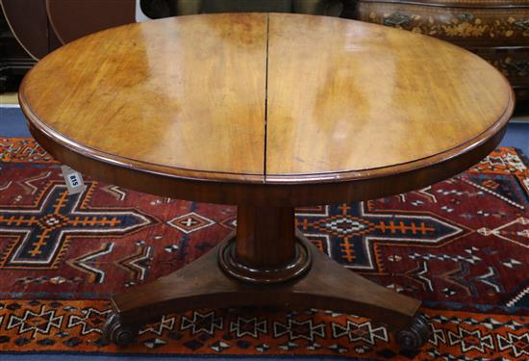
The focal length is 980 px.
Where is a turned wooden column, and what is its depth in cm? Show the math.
Pixel: (264, 246)
Opposite edges: (218, 252), (306, 243)
Size in pixels = sqrt((306 - 218)**2 + (252 - 243)**2) = 88 px
Real size ~ 23.6 cm
Depth = focal length * real size / size in pixels = 980 * 23.6 / 88 = 262.8 cm
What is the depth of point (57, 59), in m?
2.566
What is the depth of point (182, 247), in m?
3.011
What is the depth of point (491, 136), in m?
2.185
